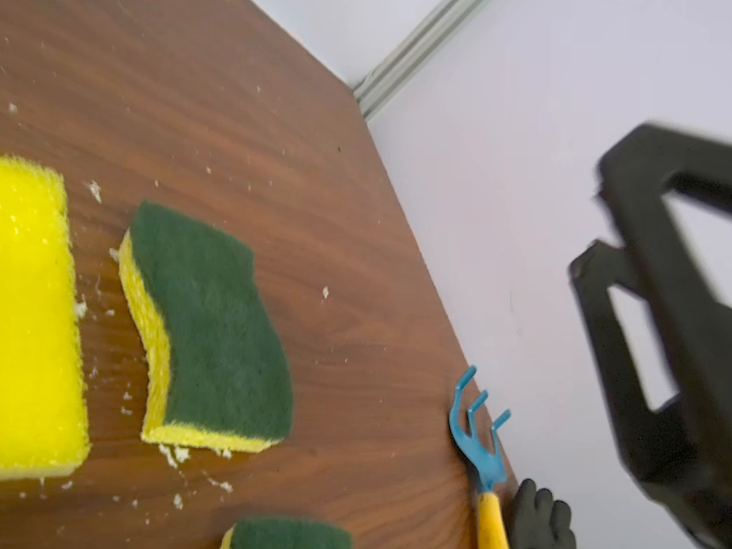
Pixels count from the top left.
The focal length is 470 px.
Q: Which is nearer to us in this shot, the point at column 269, row 449 or the point at column 533, row 461?
(A) the point at column 269, row 449
(B) the point at column 533, row 461
A: (A)
Q: Which lies at a shorter distance from the camera: the point at column 544, row 144 or the point at column 32, row 300?
(A) the point at column 544, row 144
(B) the point at column 32, row 300
A: (B)
Q: Based on this photo, what's the distance between the point at column 709, row 403 and the point at column 568, row 464?
(A) 94.5cm
(B) 44.2cm
A: (B)
Q: Measure how far the point at column 32, row 300 and the point at column 87, row 250 are from each other.
(A) 4.8cm
(B) 10.0cm
(C) 20.7cm
(D) 43.2cm
A: (A)
Q: Has the point at column 568, row 464 got more than 80cm of space between it and the camera?
(A) No
(B) Yes
A: (A)
